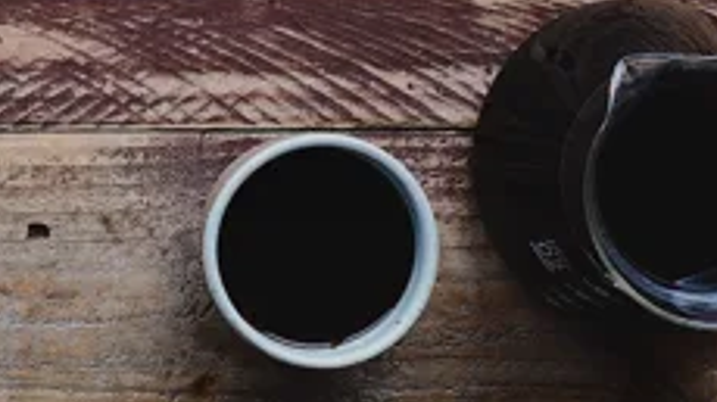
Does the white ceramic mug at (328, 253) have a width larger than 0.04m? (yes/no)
Yes

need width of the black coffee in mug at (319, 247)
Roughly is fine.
0.08m

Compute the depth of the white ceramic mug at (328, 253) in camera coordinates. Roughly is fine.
1.02m

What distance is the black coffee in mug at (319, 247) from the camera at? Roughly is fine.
1.02m

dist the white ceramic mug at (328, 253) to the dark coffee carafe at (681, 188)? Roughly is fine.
0.13m

